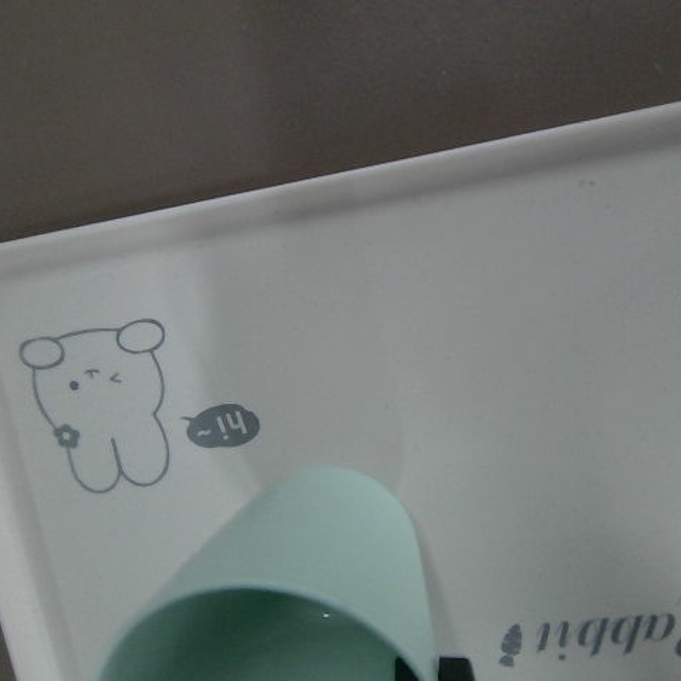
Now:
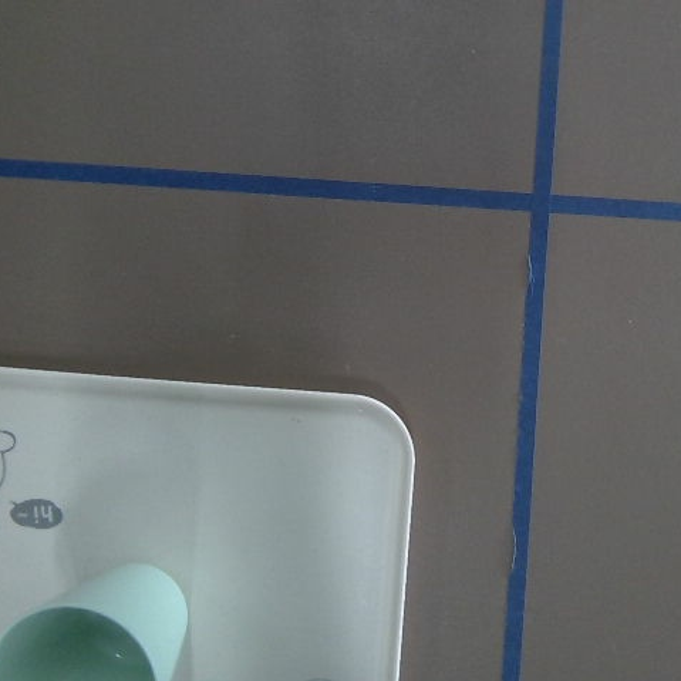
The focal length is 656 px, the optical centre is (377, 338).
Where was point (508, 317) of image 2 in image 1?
out of view
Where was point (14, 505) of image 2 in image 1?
[190, 421]
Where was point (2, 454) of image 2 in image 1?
[151, 353]
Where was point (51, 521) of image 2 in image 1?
[246, 431]
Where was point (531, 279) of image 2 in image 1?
out of view
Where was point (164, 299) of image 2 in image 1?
[316, 45]
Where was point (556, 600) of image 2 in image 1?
out of view
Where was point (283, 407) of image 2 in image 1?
[560, 166]
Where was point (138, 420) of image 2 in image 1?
[329, 252]
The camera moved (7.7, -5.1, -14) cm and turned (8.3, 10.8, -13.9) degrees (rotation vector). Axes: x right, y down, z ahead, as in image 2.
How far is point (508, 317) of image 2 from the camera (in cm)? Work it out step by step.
In image 1: out of view, so can't triangulate
Estimated depth ≈ 36.6 cm
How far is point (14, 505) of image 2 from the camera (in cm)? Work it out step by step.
In image 1: (190, 421)
Lens distortion: small
Without the rotation = (190, 421) rotated by (-8.3, -10.8, 13.9) degrees = (12, 461)
Disparity in y = 461 - 505 = -44 px
Pixels from centre = 461 - 338 = 123 px
Depth = (focal length × move down - pixels from centre × move ahead) / disparity = (656 × (-5.1) - 123 × (-14)) / (-44) = (-3345.6 - (-1722)) / (-44) = -1623.6 / (-44) = 36.9 cm
